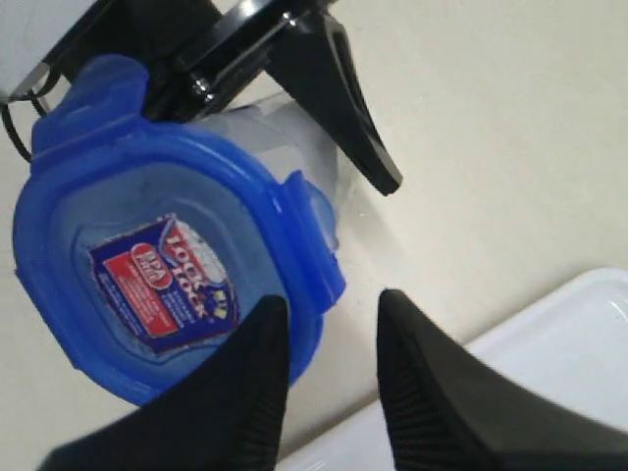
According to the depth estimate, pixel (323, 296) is 0.12 meters from the camera.
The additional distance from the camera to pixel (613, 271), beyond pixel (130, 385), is 0.16 meters.
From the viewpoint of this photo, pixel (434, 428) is 0.07 meters away.
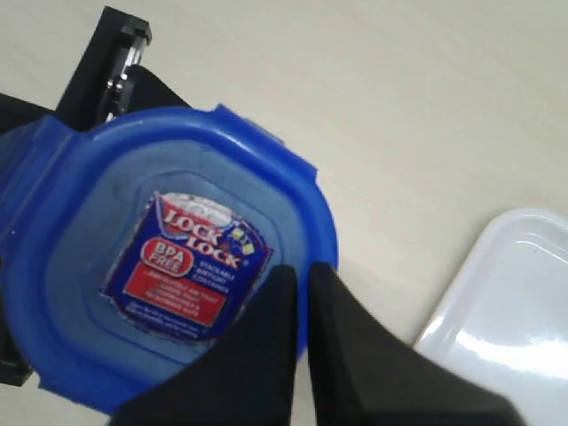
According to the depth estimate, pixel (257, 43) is 0.33 meters from the camera.
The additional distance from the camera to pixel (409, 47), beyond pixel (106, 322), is 0.20 meters.
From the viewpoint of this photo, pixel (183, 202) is 0.11 meters away.
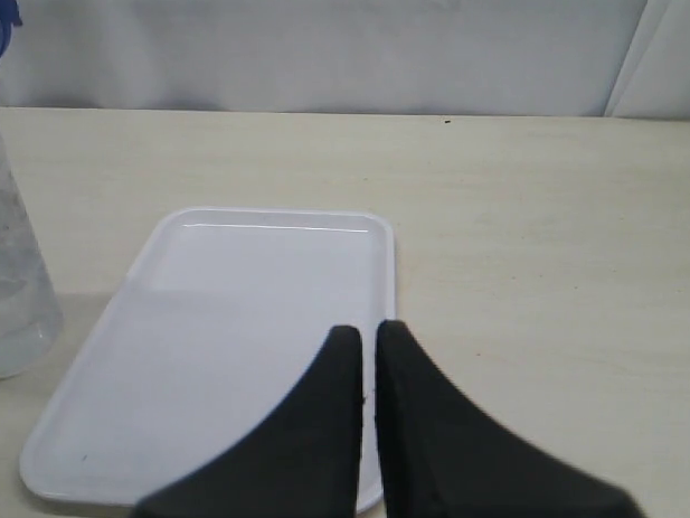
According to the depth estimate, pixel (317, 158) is 0.58 meters from the camera.
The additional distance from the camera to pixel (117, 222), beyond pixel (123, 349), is 0.11 meters.
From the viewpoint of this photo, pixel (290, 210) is 0.48 meters away.
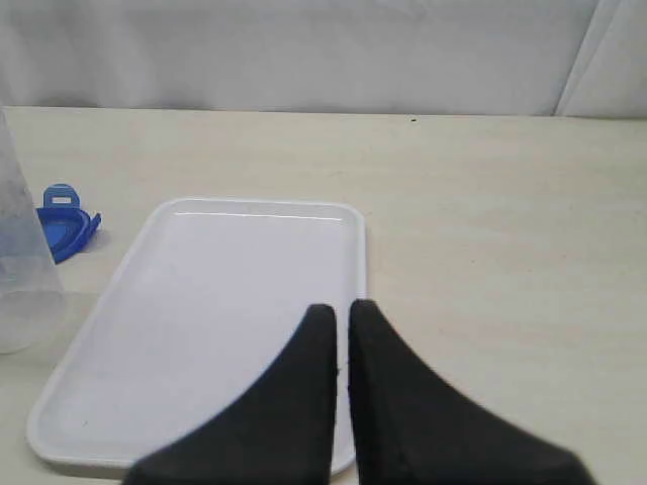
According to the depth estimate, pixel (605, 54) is 0.61 meters from the camera.
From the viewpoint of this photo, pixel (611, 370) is 0.34 meters away.
